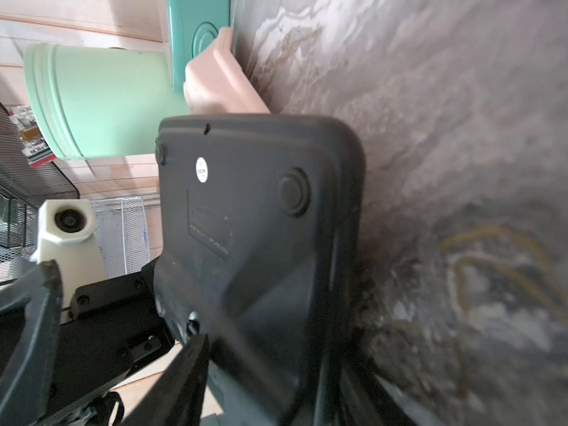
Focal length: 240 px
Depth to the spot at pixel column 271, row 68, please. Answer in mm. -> 113mm
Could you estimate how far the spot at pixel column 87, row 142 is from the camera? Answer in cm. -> 22.8cm
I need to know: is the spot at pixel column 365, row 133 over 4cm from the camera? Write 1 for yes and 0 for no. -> 1
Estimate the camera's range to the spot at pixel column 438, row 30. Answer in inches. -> 1.9in
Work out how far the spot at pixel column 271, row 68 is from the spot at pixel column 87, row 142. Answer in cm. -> 22.5cm
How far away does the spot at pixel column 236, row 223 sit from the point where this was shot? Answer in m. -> 0.077m
